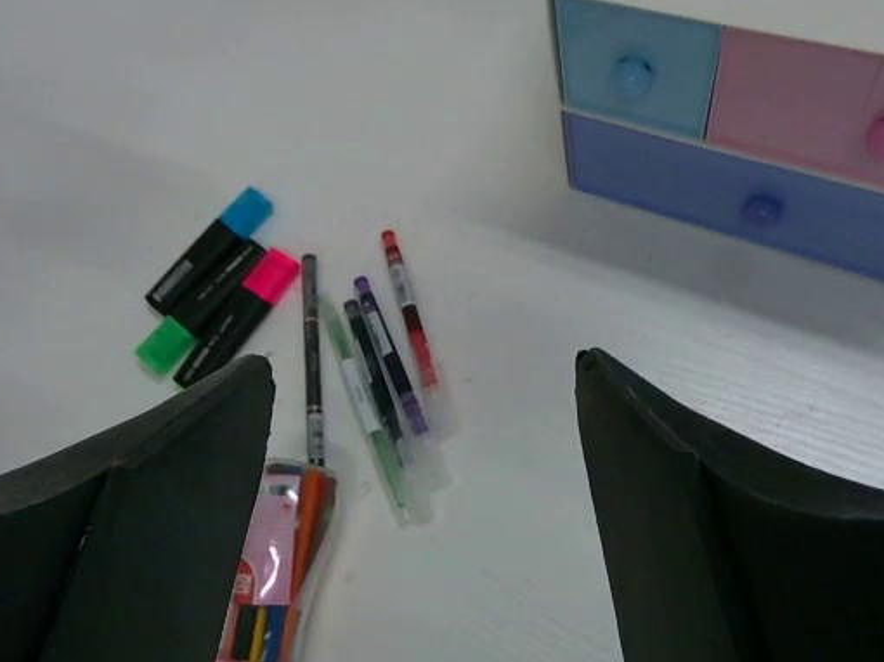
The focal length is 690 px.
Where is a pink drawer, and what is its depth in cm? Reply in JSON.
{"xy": [881, 122], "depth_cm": 27.2}
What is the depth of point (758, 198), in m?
0.36
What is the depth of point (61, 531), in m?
0.07
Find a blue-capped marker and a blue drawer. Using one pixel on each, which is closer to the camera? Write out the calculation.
Blue-capped marker: at (226, 238), depth ≈ 45.9 cm
Blue drawer: at (638, 66), depth ≈ 31.2 cm
Comparison: 31.2 < 45.9
Closer to the camera: blue drawer
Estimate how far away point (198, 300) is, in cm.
44.3
